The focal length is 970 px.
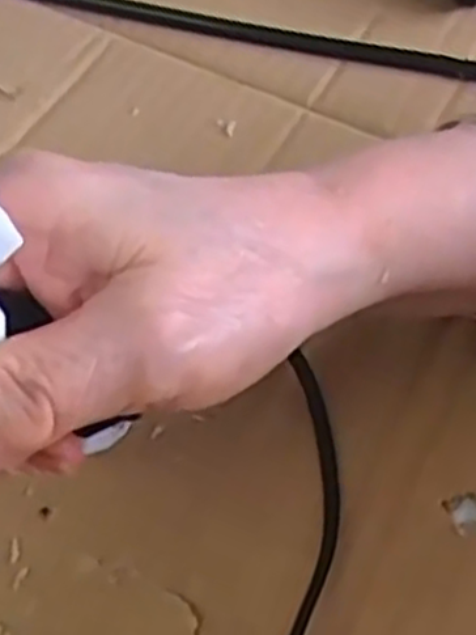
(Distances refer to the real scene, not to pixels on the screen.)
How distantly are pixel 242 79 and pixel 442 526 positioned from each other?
194 mm

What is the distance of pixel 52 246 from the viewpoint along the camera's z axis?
0.20 metres

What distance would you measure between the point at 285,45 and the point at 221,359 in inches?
8.95

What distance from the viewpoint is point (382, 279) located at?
24.0 cm

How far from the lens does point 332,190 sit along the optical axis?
23.4cm

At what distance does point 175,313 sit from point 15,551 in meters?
0.10

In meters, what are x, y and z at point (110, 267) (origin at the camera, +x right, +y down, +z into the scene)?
(-0.026, -0.010, 0.198)

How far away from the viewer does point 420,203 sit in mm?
240

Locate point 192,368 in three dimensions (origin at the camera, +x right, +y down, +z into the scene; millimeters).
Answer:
(-9, 10, 195)

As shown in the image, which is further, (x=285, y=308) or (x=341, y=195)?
(x=341, y=195)

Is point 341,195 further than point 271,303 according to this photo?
Yes

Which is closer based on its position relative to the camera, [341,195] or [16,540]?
[341,195]

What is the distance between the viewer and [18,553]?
260 millimetres

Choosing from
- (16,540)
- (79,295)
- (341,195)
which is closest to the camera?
(79,295)

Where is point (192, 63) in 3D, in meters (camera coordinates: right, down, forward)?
(-0.018, -0.101, 0.388)

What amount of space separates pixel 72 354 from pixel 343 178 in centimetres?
8.5

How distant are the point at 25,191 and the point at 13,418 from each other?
0.04m

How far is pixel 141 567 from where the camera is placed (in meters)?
0.26

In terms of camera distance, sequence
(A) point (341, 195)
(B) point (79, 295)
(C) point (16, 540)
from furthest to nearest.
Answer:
(C) point (16, 540)
(A) point (341, 195)
(B) point (79, 295)

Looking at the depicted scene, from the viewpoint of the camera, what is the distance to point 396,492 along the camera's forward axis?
27.9 centimetres

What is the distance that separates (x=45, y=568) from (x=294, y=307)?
0.10m

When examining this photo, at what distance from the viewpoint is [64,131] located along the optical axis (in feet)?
1.18

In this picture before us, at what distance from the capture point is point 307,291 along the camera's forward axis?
217 millimetres
